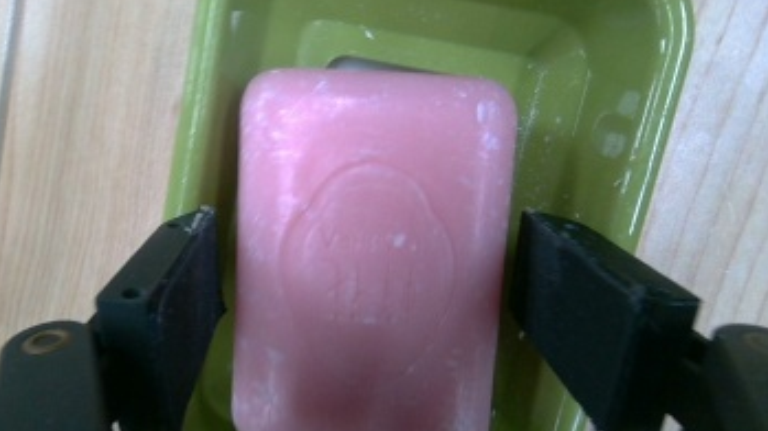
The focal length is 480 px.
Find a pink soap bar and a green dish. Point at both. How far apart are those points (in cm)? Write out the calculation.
Pink soap bar: pixel (379, 148), depth ≈ 7.9 cm
Green dish: pixel (577, 36), depth ≈ 10.5 cm
Difference across the image ≈ 5.6 cm
Depth difference = 10.5 - 7.9 = 2.6 cm
Straight-line distance = √(difference across the image² + depth difference²) = √(5.6² + 2.6²) = 6.2 cm
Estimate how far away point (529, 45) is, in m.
0.11
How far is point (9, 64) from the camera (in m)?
0.14
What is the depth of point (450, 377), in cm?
8.2
